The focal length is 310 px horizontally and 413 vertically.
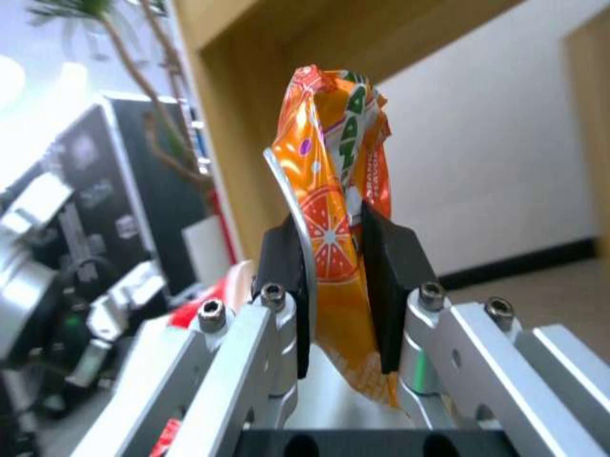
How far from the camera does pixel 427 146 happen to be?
1.067 metres

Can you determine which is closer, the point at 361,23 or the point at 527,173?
the point at 361,23

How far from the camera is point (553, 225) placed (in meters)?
0.958

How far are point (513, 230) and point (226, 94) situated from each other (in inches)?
37.36

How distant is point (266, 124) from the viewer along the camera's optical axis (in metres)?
0.653

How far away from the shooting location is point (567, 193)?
932 millimetres

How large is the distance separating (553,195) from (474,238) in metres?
0.239

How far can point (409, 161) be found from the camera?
43.16 inches

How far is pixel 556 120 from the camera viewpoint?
916 millimetres

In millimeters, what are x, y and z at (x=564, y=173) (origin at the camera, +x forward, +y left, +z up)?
(928, -776, 121)

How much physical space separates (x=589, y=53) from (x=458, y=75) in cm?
33.4

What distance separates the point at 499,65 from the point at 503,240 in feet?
1.374

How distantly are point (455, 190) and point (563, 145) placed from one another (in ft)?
1.005

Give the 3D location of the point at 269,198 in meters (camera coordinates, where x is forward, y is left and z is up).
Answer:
(0.636, 0.080, 0.043)

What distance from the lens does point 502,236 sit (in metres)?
1.017

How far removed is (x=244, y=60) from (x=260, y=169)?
16.3 centimetres

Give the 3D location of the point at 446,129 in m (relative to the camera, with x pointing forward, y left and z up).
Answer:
(1.036, -0.465, 0.247)

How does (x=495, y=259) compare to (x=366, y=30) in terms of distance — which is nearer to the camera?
(x=366, y=30)

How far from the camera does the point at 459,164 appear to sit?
1.036 m

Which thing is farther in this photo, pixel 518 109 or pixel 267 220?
pixel 518 109

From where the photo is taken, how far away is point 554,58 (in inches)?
35.24
